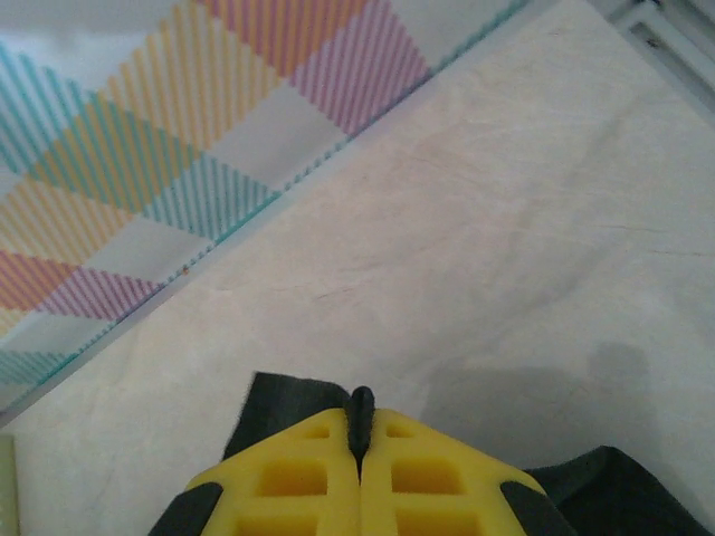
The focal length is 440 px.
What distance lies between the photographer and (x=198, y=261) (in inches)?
18.12

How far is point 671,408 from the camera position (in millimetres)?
232

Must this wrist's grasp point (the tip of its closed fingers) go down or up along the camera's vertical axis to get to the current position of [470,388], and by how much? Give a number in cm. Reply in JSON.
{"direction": "down", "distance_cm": 4.3}

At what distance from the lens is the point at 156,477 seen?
41.3cm

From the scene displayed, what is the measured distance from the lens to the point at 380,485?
0.210 ft

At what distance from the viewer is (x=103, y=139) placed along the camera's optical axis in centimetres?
30.2

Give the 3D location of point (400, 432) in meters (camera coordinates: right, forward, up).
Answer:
(0.009, 0.080, -0.030)

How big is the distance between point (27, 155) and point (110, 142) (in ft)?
0.168

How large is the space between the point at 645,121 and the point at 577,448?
200 millimetres

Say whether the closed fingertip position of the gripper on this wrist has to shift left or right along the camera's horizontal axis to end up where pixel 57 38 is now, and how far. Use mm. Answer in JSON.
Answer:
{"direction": "left", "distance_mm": 163}

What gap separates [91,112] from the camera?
282 mm

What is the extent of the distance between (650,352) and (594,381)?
0.033m

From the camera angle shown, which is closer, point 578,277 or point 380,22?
point 578,277

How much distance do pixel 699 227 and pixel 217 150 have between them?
0.327m

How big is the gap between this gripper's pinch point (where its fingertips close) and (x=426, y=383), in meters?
0.219

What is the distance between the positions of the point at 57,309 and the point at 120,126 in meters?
0.253

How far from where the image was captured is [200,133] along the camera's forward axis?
1.078 feet

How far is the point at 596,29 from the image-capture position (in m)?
0.291

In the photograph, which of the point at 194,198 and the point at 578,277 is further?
the point at 194,198

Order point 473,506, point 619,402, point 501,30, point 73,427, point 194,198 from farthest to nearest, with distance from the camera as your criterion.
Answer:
point 73,427, point 194,198, point 501,30, point 619,402, point 473,506

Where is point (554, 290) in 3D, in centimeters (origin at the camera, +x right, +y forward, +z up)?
(12.6, 27.3, -1.3)

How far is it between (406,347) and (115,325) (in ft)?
1.214

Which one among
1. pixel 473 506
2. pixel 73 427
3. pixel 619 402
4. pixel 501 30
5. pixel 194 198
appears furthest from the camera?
pixel 73 427

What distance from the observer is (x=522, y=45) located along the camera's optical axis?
0.315 meters

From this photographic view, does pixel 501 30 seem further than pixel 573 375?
Yes

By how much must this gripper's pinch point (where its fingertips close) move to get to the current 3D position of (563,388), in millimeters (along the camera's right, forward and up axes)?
(124, 167, -36)

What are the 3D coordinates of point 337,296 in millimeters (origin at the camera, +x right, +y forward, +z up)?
(-11, 351, -21)
